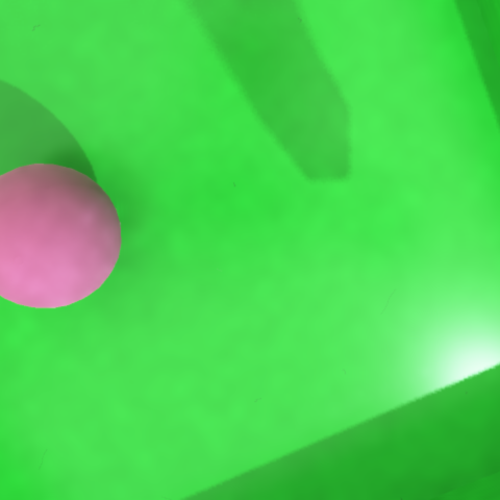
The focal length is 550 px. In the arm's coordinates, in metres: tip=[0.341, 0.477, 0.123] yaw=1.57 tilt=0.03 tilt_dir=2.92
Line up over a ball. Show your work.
Ball: pixel (44, 235)
Where the gripper would land: (224, 330)
Offset right in the picture ≈ -0.031 m
Offset up in the picture ≈ 0.037 m
Picture right, in the arm's axes = (cos(yaw), sin(yaw)) = (cos(1.57), sin(1.57)) = (0.001, 1.000)
Picture up, in the arm's axes = (-sin(yaw), cos(yaw)) = (-1.000, 0.001)
Move = offset right × picture right + offset up × picture up = -0.031 × (0.001, 1.000) + 0.037 × (-1.000, 0.001) = (-0.037, -0.031) m
Target = tip + move = (0.341, 0.477) + (-0.037, -0.031) = (0.304, 0.446) m
Distance to move = √((-0.037)² + (-0.031)²) = 0.048 m
Lined up before moving (within 0.02 m)? 0.048 ≥ 0.02, so no
